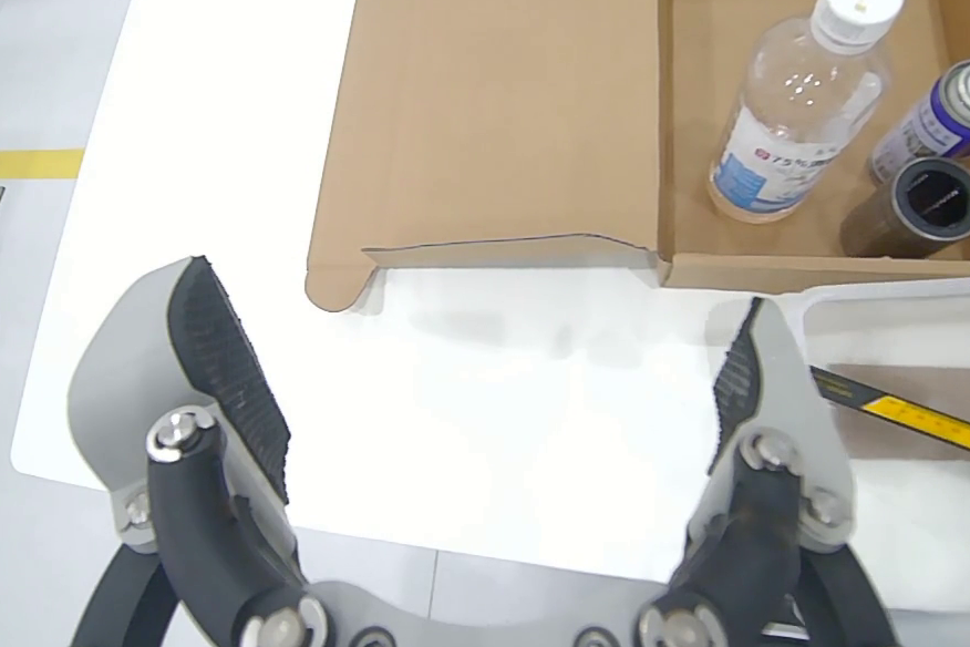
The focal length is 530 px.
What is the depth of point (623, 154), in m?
0.338
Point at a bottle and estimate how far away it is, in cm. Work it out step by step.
Location: (817, 74)
Edges: (748, 67), (866, 118)
Size in pixels = sqrt((866 - 748)^2 + (118 - 67)^2) = 129 px
Real size ≈ 6.1 cm
Depth = focal length * real size / size in pixels = 530 * 6.1 / 129 = 25.1 cm
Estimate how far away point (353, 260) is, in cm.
40.5
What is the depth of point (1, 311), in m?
1.452
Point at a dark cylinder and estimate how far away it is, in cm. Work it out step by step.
Location: (930, 204)
Edges: (893, 176), (930, 254)
Size in pixels = sqrt((930 - 893)^2 + (254 - 176)^2) = 86 px
Real size ≈ 4.9 cm
Depth = focal length * real size / size in pixels = 530 * 4.9 / 86 = 30.2 cm
